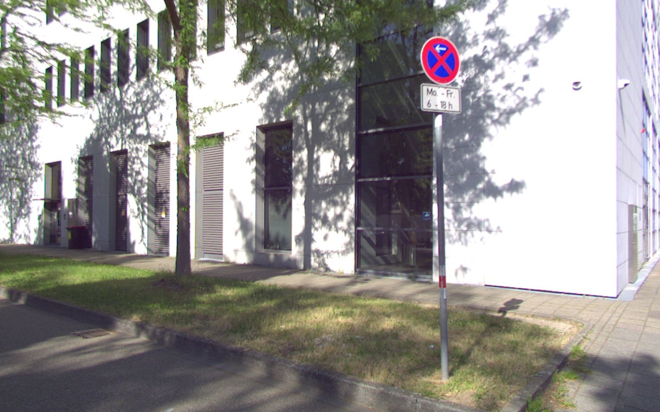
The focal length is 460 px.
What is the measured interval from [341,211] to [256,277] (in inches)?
110

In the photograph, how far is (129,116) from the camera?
18.4 m

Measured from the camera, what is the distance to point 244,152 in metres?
14.3

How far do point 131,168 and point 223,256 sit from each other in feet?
21.5

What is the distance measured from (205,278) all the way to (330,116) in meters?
5.27

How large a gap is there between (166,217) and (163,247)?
1120 millimetres

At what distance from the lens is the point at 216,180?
15480 mm

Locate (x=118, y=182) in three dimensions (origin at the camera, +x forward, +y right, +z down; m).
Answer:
(19.34, -9.15, -0.97)

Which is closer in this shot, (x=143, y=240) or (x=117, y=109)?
(x=143, y=240)

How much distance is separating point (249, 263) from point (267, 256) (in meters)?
0.77

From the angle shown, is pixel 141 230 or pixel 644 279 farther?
pixel 141 230

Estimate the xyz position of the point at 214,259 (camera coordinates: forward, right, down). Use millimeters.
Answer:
(15502, -3954, 1789)

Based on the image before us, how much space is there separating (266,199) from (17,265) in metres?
7.52

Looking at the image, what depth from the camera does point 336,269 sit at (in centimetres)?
1213

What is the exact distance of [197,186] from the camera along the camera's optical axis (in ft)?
51.9

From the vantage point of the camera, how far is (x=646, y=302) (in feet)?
25.3

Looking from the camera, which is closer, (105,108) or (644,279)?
(644,279)

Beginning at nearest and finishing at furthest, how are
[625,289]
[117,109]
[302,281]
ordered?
[625,289]
[302,281]
[117,109]

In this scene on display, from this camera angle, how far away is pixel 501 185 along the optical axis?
383 inches

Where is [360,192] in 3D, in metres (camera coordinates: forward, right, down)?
(12.12, 0.79, -0.34)

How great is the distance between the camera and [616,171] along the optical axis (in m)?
8.60

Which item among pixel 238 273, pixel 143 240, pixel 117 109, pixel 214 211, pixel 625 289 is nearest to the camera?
pixel 625 289

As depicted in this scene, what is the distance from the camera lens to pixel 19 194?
83.3ft
